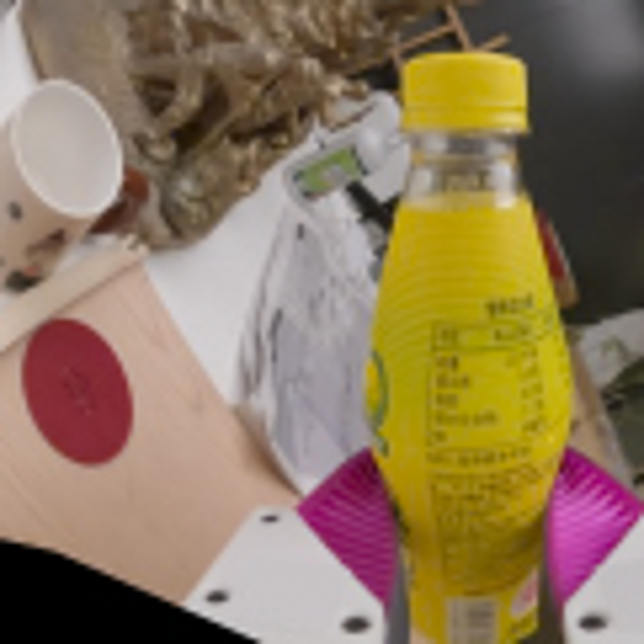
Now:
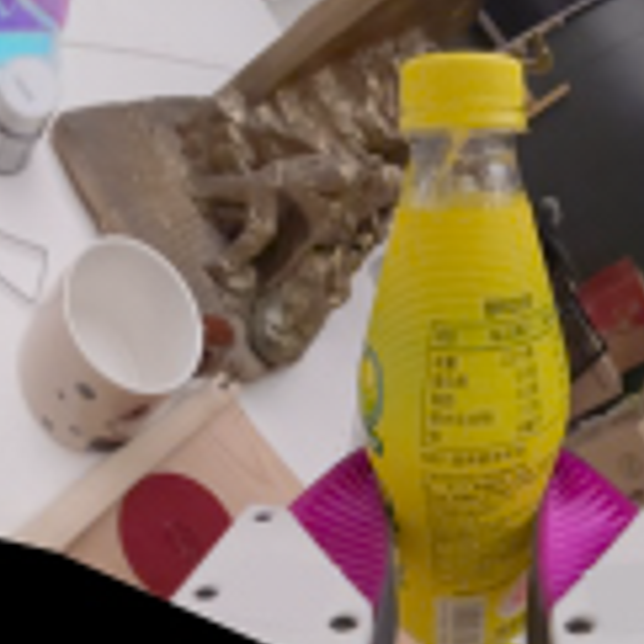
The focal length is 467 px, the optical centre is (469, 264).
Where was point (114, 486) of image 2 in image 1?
[20, 324]
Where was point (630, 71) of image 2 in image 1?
[573, 34]
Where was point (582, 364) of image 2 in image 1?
hidden
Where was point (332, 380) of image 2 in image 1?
[232, 266]
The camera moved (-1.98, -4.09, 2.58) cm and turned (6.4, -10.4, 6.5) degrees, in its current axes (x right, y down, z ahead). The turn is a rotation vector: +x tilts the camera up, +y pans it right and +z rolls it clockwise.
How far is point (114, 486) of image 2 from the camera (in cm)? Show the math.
Same point in image 1: (20, 324)
Lens distortion: too large to triangulate
Depth ≈ 16.6 cm
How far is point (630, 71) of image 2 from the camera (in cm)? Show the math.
Same point in image 1: (573, 34)
Lens distortion: too large to triangulate
Depth ≈ 211.4 cm
